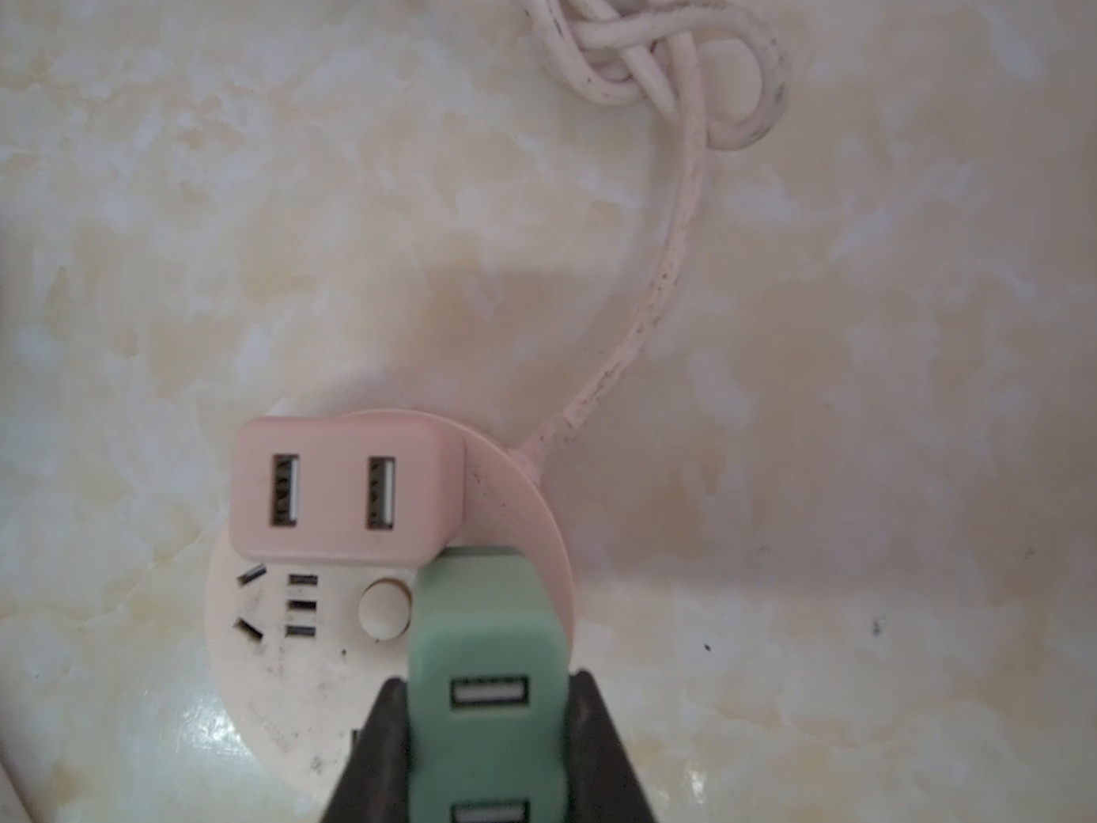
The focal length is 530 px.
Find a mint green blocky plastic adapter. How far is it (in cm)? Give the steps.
Pixel: (489, 656)
Opposite edges: (408, 713), (565, 713)
Span in the image = 565 − 408 = 157 px
Real span ≈ 2.2 cm
Depth = focal length × real span / span in the image = 530 × 2.2 / 157 = 7.4 cm
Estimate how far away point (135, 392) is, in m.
0.180
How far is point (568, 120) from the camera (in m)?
0.175
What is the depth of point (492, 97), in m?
0.178
